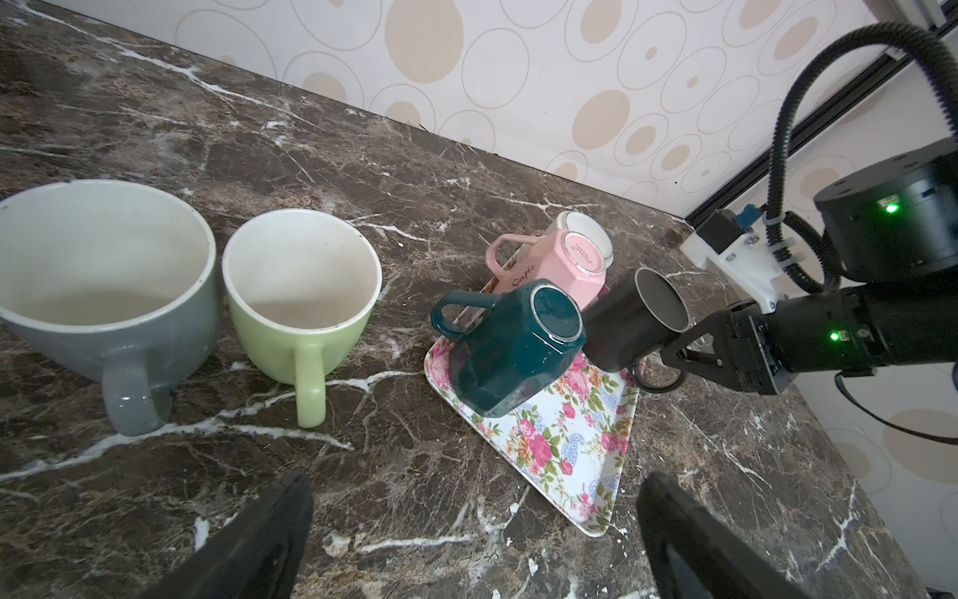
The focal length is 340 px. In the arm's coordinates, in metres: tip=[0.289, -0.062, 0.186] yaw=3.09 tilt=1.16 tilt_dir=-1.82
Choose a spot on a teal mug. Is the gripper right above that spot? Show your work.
Teal mug: pixel (514, 352)
Spot straight below the gripper: (358, 540)
Gap right in the picture ≈ 0.073 m
Gap up in the picture ≈ 0.101 m
Picture right, in the arm's axes = (cos(yaw), sin(yaw)) = (cos(3.09), sin(3.09)) = (-0.999, 0.052)
Picture up, in the arm's axes = (-sin(yaw), cos(yaw)) = (-0.052, -0.999)
Move = gap right × picture right + gap up × picture up = 0.073 × (-0.999, 0.052) + 0.101 × (-0.052, -0.999) = (-0.078, -0.097) m
Goal = tip + move = (0.289, -0.062) + (-0.078, -0.097) = (0.211, -0.159) m
Length of the move = √((-0.078)² + (-0.097)²) = 0.124 m
Lined up (within 0.02 m)? 0.124 ≥ 0.02, so no
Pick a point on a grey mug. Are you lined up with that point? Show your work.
Grey mug: pixel (103, 290)
Spot straight below the gripper: (358, 540)
Gap right in the picture ≈ -0.177 m
Gap up in the picture ≈ 0.108 m
Picture right, in the arm's axes = (cos(yaw), sin(yaw)) = (cos(3.09), sin(3.09)) = (-0.999, 0.052)
Picture up, in the arm's axes = (-sin(yaw), cos(yaw)) = (-0.052, -0.999)
Move = gap right × picture right + gap up × picture up = -0.177 × (-0.999, 0.052) + 0.108 × (-0.052, -0.999) = (0.171, -0.117) m
Goal = tip + move = (0.289, -0.062) + (0.171, -0.117) = (0.460, -0.179) m
Length of the move = √(0.171² + (-0.117)²) = 0.207 m
Lined up (within 0.02 m)? 0.207 ≥ 0.02, so no
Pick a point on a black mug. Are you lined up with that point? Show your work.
Black mug: pixel (622, 331)
Spot straight below the gripper: (358, 540)
Gap right in the picture ≈ 0.231 m
Gap up in the picture ≈ 0.176 m
Picture right, in the arm's axes = (cos(yaw), sin(yaw)) = (cos(3.09), sin(3.09)) = (-0.999, 0.052)
Picture up, in the arm's axes = (-sin(yaw), cos(yaw)) = (-0.052, -0.999)
Move = gap right × picture right + gap up × picture up = 0.231 × (-0.999, 0.052) + 0.176 × (-0.052, -0.999) = (-0.240, -0.164) m
Goal = tip + move = (0.289, -0.062) + (-0.240, -0.164) = (0.049, -0.226) m
Length of the move = √((-0.240)² + (-0.164)²) = 0.291 m
Lined up (within 0.02 m)? 0.291 ≥ 0.02, so no
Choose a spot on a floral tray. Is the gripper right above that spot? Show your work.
Floral tray: pixel (569, 457)
Spot straight below the gripper: (358, 540)
Gap right in the picture ≈ 0.186 m
Gap up in the picture ≈ 0.066 m
Picture right, in the arm's axes = (cos(yaw), sin(yaw)) = (cos(3.09), sin(3.09)) = (-0.999, 0.052)
Picture up, in the arm's axes = (-sin(yaw), cos(yaw)) = (-0.052, -0.999)
Move = gap right × picture right + gap up × picture up = 0.186 × (-0.999, 0.052) + 0.066 × (-0.052, -0.999) = (-0.189, -0.056) m
Goal = tip + move = (0.289, -0.062) + (-0.189, -0.056) = (0.100, -0.118) m
Length of the move = √((-0.189)² + (-0.056)²) = 0.197 m
Lined up (within 0.02 m)? 0.197 ≥ 0.02, so no
